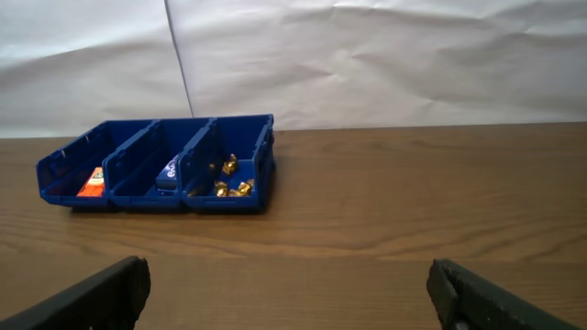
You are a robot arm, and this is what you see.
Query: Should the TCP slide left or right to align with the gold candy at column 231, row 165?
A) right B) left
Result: B
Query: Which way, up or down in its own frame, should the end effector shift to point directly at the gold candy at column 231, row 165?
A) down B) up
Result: A
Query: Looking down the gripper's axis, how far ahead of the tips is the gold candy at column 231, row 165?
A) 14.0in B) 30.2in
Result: A
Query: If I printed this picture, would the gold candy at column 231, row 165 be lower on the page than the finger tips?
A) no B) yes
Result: A
